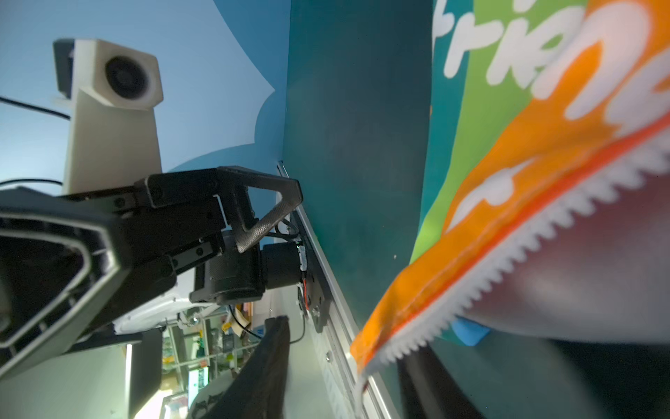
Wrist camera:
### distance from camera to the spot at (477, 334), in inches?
approximately 4.4 inches

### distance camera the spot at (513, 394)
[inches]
approximately 4.0 inches

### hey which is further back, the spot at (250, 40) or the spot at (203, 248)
the spot at (250, 40)

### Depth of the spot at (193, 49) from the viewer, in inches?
approximately 18.3 inches

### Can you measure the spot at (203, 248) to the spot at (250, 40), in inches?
approximately 18.6 inches

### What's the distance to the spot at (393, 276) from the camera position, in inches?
approximately 7.0 inches

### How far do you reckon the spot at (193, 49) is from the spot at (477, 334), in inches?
approximately 23.6 inches

